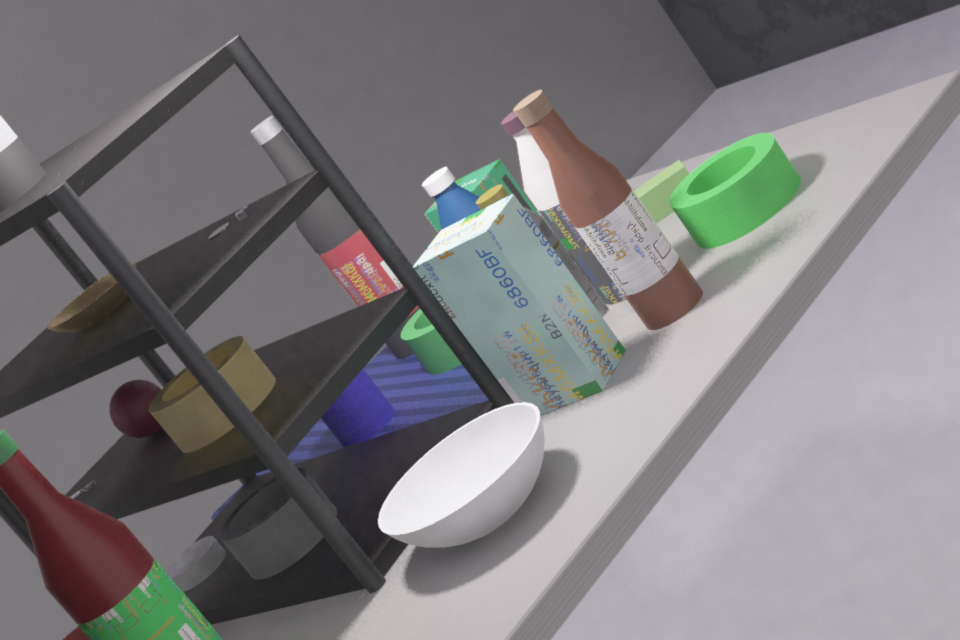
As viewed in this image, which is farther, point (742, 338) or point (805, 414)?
point (805, 414)

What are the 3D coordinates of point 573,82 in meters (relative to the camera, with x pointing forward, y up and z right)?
(5.111, 0.693, 0.273)

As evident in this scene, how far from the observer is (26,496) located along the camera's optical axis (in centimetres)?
131.2

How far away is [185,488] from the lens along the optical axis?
4.943 ft

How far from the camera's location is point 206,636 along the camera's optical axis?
135.9 cm

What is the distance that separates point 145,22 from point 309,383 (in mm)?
3059

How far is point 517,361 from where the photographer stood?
4.994ft

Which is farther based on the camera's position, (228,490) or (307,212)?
(228,490)

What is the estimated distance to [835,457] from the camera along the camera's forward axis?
2.982m

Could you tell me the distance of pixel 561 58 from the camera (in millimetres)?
5097

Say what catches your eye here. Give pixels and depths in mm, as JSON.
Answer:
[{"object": "ball", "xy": [134, 408], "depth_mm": 1675}]

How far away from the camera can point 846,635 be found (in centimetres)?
252.0

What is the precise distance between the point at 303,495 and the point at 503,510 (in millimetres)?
168

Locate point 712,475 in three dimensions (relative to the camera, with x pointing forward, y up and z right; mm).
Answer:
(3215, -286, 427)

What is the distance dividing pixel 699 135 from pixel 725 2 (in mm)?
407

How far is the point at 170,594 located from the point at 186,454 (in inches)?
9.34

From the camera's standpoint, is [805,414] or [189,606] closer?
[189,606]

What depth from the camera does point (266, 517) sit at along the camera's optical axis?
1.567m
